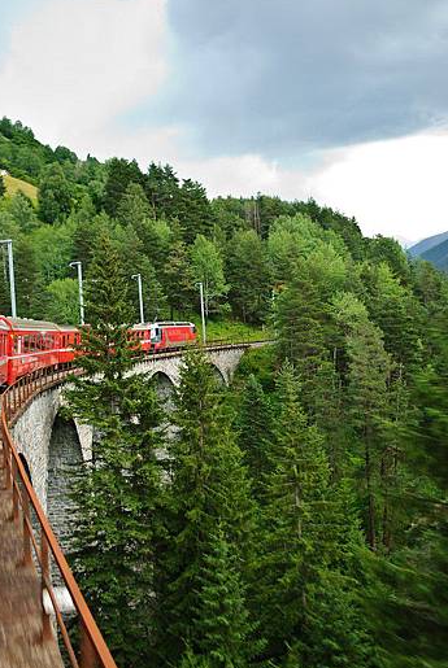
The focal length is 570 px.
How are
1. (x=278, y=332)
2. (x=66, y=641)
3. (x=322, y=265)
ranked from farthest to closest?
(x=322, y=265) > (x=278, y=332) > (x=66, y=641)

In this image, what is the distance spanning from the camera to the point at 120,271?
68.0 ft

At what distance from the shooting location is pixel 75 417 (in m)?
18.4

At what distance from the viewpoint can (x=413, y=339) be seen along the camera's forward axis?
5195 centimetres

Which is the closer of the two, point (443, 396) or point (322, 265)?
point (443, 396)

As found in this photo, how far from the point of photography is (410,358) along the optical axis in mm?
51238

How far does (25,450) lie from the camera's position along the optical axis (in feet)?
51.0

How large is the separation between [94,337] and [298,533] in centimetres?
953

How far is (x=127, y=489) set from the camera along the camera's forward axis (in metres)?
16.9

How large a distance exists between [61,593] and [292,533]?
53.4 feet

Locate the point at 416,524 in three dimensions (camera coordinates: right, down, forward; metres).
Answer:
(3.32, 3.30, 9.99)

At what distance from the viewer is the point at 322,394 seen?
42.9 metres

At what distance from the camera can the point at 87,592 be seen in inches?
633

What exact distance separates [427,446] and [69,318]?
55.8m

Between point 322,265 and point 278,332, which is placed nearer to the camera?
point 278,332

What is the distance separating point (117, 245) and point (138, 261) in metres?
4.27

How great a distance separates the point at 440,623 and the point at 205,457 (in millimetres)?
12950

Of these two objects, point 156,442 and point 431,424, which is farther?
point 156,442

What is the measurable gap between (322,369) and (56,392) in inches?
1112

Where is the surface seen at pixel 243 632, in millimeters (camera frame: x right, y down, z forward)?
(509, 7856, 15072)

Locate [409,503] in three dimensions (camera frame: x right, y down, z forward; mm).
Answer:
(2620, 2403, 8163)

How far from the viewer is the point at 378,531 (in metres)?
33.7

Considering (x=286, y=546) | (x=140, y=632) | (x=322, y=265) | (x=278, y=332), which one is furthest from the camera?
(x=322, y=265)
